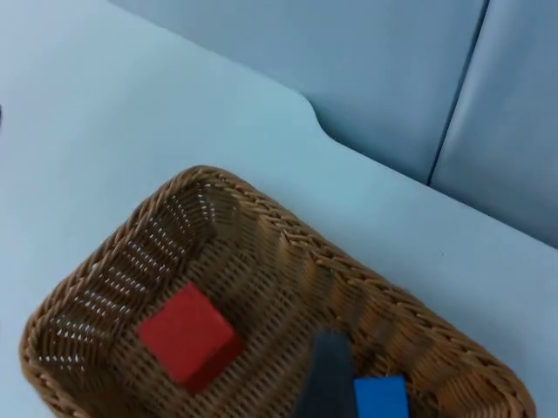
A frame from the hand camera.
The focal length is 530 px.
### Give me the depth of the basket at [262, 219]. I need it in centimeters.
38.2

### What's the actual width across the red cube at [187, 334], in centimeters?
4.9

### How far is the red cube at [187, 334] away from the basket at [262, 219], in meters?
0.096

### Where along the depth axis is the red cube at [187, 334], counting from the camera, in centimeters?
34.8

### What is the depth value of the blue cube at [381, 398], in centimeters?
31.7

